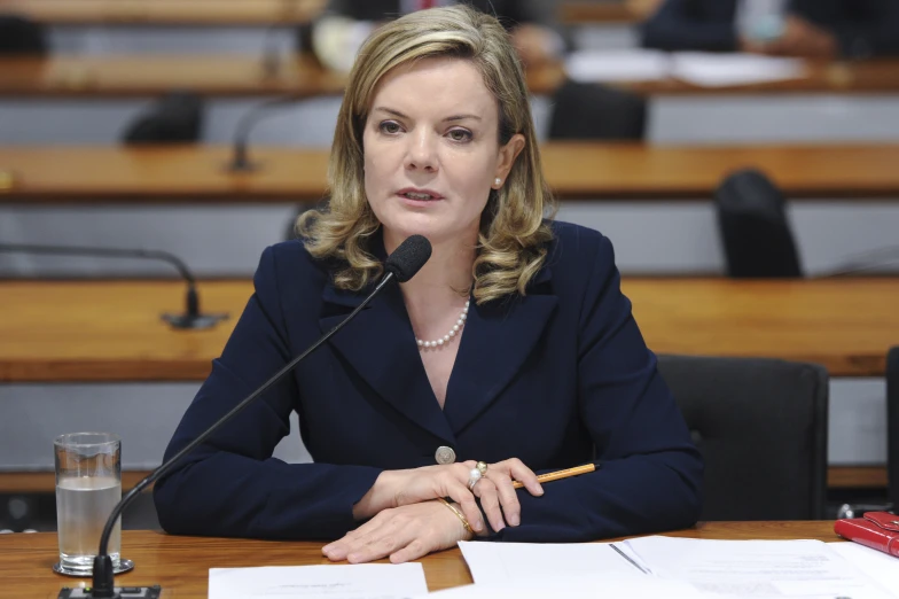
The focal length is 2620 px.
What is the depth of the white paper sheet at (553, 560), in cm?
303.5
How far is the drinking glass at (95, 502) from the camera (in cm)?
301.6
